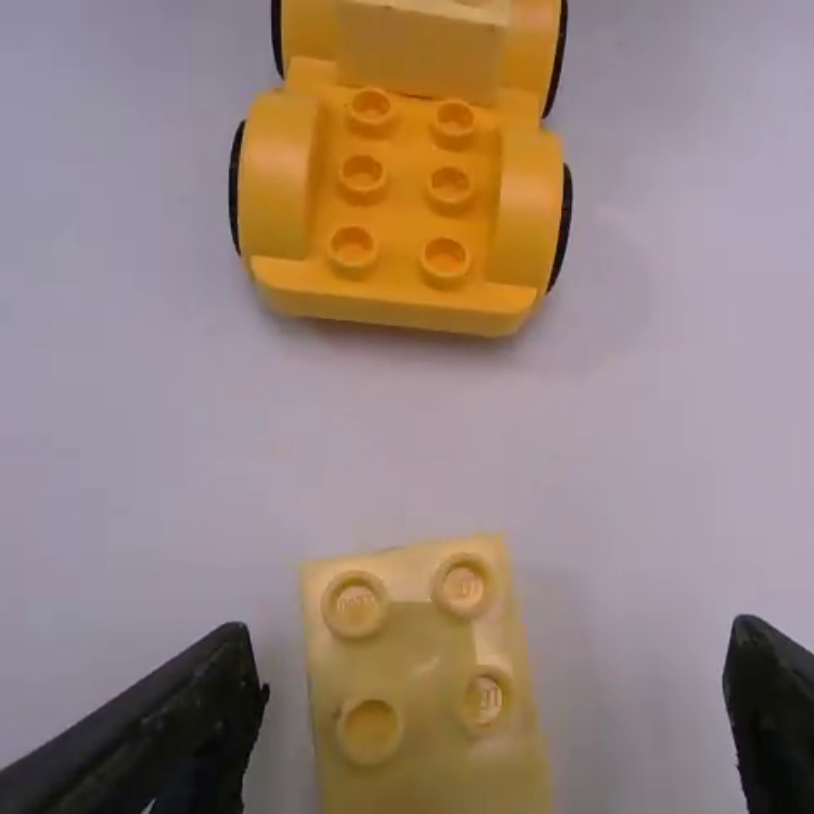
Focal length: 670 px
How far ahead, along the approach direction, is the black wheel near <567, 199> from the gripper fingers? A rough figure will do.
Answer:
0.06 metres
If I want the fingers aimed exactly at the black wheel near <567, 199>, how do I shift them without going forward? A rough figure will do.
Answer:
0.01 metres to the right / 0.05 metres up
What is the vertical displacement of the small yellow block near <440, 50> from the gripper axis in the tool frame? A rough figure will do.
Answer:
0.08 metres up
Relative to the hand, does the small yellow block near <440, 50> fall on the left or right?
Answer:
left
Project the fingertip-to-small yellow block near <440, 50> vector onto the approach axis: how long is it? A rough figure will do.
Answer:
0.07 metres
